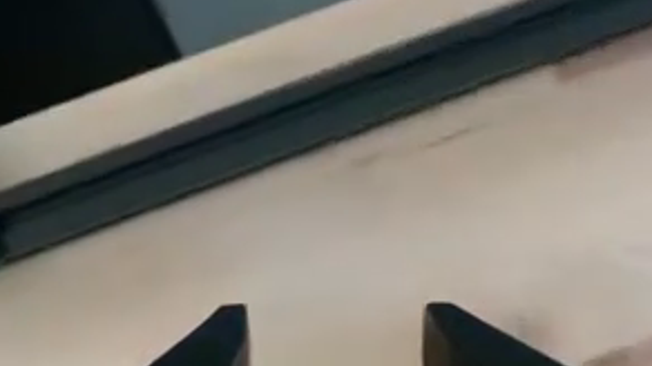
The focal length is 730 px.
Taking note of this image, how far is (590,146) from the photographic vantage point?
0.251 metres

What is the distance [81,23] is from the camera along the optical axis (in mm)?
710

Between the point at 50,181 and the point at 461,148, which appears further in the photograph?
the point at 461,148

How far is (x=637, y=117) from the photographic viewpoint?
25.3 centimetres

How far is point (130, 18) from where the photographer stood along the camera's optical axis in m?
0.796

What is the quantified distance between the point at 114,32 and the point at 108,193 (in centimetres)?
59.3

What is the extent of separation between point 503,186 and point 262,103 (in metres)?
0.085

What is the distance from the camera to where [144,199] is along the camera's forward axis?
235 mm

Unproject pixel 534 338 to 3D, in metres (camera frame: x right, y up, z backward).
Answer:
(0.067, -0.051, -0.239)

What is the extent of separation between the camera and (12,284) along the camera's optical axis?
0.237 m

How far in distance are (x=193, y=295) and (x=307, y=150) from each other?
6.2cm

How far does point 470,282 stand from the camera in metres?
0.242

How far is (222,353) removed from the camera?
85 mm

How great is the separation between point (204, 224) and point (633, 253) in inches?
5.60

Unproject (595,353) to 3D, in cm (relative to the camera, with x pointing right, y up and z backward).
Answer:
(8.7, -5.6, -23.9)

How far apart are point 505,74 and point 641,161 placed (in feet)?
0.177

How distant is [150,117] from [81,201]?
3.6cm

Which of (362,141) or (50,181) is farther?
(362,141)

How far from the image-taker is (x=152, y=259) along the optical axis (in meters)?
0.240

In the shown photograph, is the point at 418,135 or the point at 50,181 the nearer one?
the point at 50,181

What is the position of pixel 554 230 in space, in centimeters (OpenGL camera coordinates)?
(7.5, -1.6, -24.6)
